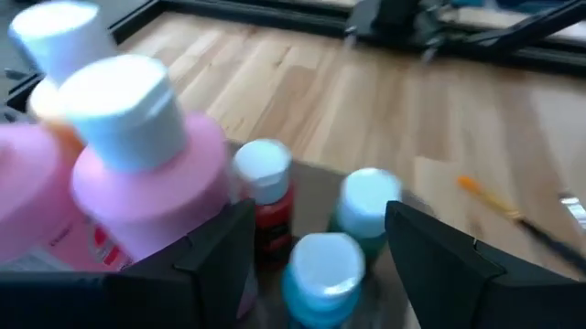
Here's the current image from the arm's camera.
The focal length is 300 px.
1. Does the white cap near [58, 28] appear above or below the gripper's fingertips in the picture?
above
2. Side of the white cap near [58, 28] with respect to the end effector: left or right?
left
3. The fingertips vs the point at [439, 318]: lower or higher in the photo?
higher
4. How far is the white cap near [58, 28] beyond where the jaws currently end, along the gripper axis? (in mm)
11
